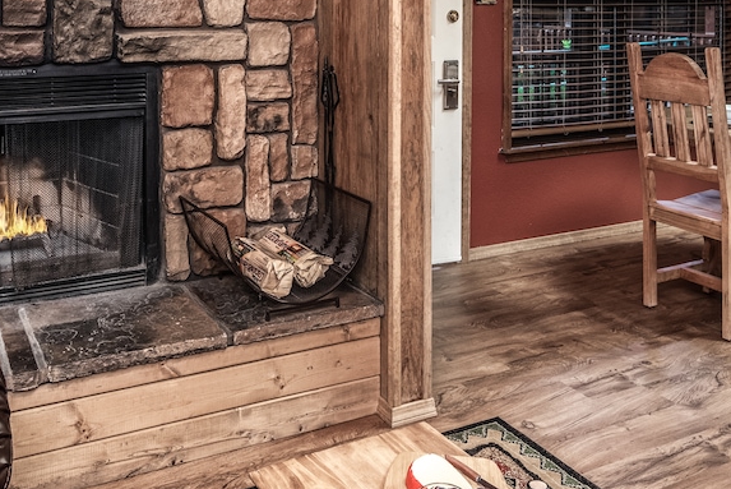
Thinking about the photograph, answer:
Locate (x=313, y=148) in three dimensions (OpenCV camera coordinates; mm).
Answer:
(-202, -364, 3454)

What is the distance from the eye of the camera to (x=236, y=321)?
9.37 feet

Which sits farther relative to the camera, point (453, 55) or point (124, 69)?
point (453, 55)

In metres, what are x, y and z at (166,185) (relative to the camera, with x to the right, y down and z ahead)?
(-0.71, -0.21, 3.23)

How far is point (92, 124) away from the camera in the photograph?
10.2 feet

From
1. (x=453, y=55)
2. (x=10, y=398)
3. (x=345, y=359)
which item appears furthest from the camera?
(x=453, y=55)

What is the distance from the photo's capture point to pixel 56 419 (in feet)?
8.27

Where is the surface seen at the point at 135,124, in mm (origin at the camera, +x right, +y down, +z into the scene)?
(-807, -421, 3149)

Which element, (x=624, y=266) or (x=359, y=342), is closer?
(x=359, y=342)

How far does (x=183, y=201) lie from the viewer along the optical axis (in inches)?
126

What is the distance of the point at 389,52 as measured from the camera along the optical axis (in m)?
2.82

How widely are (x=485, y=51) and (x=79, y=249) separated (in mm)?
2569

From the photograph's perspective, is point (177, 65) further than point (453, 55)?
No

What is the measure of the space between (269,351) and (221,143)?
861mm

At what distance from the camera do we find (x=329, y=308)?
2.95 metres

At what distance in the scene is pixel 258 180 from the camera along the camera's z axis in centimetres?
338

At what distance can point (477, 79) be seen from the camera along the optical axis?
4.87 metres

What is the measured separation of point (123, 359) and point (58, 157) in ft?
2.87

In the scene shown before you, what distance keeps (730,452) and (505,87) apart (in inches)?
101

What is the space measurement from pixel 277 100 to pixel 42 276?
1.05m

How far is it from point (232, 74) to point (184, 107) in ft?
0.71

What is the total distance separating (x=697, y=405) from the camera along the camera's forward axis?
10.5ft

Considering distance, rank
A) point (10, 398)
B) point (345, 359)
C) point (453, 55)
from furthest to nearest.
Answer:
point (453, 55) > point (345, 359) > point (10, 398)
